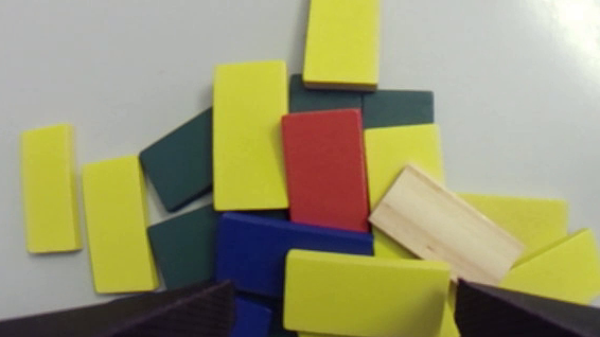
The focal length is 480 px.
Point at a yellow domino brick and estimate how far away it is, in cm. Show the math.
Pixel: (251, 82)
Edge pixels: (250, 63), (250, 209)
Size in the image = 209 − 63 = 146 px
Actual size ≈ 4.1 cm
Depth = focal length × actual size / size in the image = 480 × 4.1 / 146 = 13.5 cm
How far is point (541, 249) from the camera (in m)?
0.13
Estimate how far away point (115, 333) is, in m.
0.07
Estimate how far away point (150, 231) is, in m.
0.14
